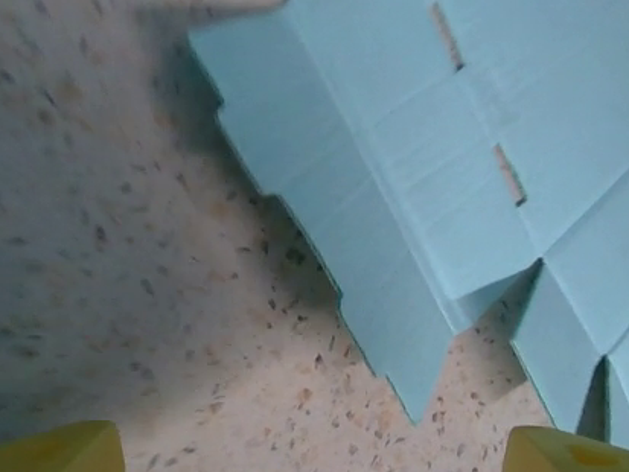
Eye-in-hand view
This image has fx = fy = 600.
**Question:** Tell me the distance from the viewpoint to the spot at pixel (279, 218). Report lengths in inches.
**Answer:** 5 in

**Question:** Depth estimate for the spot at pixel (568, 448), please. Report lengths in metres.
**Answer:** 0.08 m

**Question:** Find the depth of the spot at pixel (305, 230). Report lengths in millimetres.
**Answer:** 129 mm

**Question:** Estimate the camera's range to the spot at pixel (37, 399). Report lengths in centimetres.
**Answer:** 11 cm

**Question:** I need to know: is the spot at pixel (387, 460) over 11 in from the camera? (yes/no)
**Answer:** no

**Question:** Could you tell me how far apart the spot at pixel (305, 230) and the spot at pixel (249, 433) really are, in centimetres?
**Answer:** 5 cm

